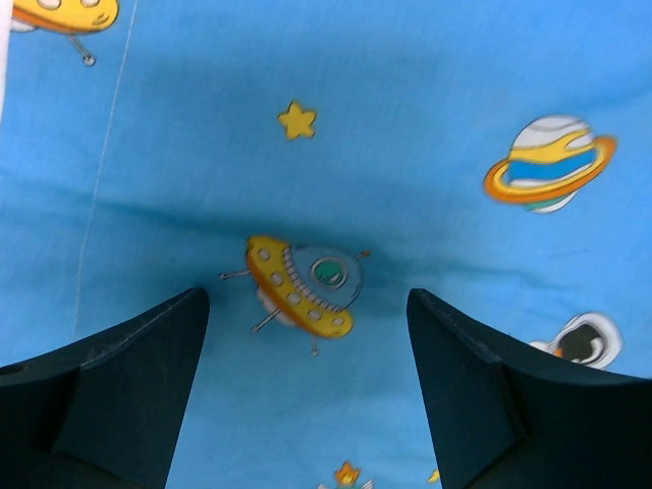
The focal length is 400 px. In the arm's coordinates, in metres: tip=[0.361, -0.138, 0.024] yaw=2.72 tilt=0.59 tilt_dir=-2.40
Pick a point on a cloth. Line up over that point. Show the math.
Cloth: at (383, 148)
Going straight down, the gripper lands at: (303, 288)
Offset right in the picture: about 0.029 m
Offset up in the picture: about 0.052 m
Picture right, in the arm's axes = (cos(yaw), sin(yaw)) = (cos(2.72), sin(2.72)) = (-0.912, 0.409)
Picture up, in the arm's axes = (-sin(yaw), cos(yaw)) = (-0.409, -0.912)
Move = offset right * picture right + offset up * picture up = 0.029 * (-0.912, 0.409) + 0.052 * (-0.409, -0.912) = (-0.048, -0.036) m
Goal = tip + move = (0.361, -0.138) + (-0.048, -0.036) = (0.313, -0.174) m
Distance to move = sqrt((-0.048)^2 + (-0.036)^2) = 0.060 m
Lined up to begin with (within 0.02 m)? 0.060 >= 0.02, so no
